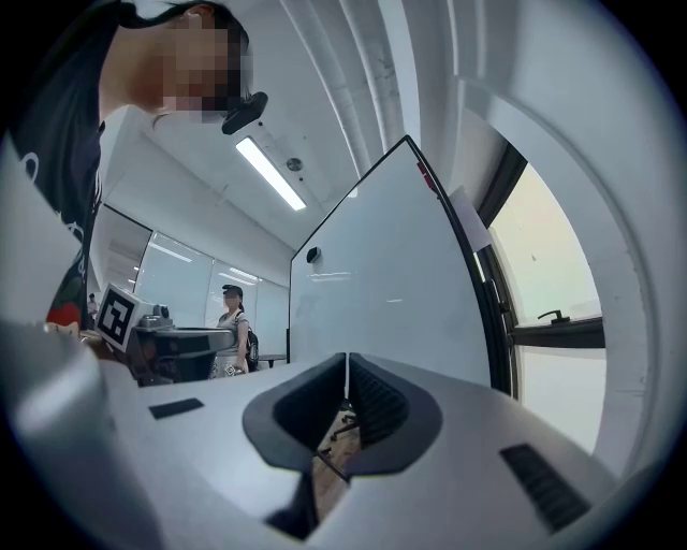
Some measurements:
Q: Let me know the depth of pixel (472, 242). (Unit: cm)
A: 30.0 cm.
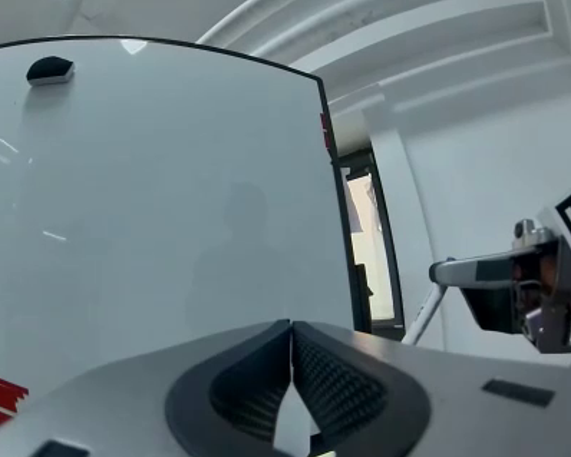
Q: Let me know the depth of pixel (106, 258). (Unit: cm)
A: 28.1 cm.
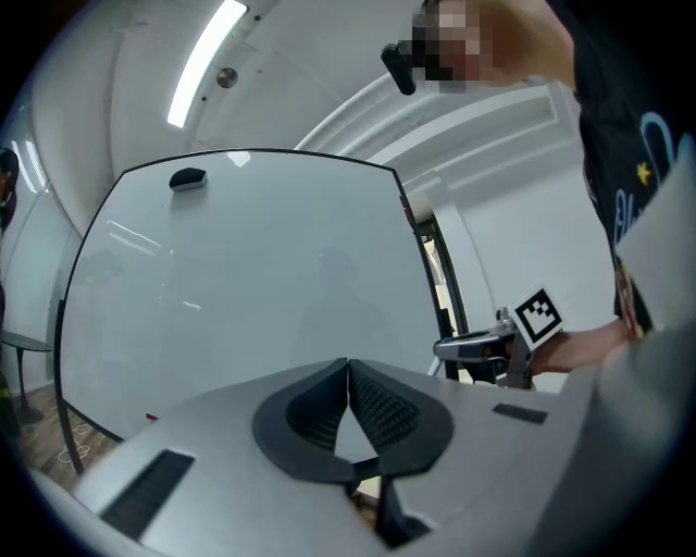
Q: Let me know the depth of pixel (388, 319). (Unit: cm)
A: 36.5 cm.
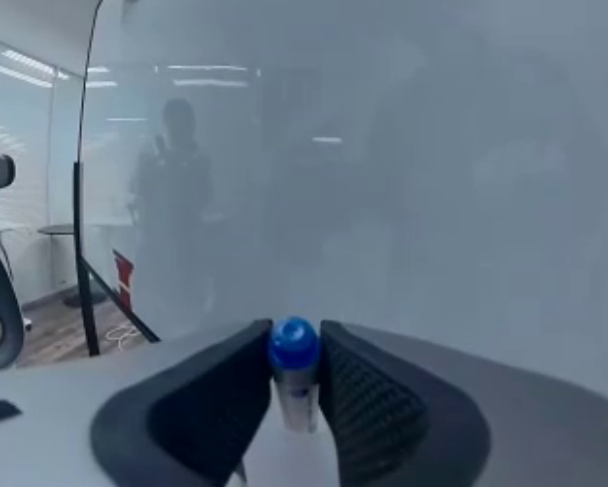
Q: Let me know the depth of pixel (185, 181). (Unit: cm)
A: 30.4 cm.
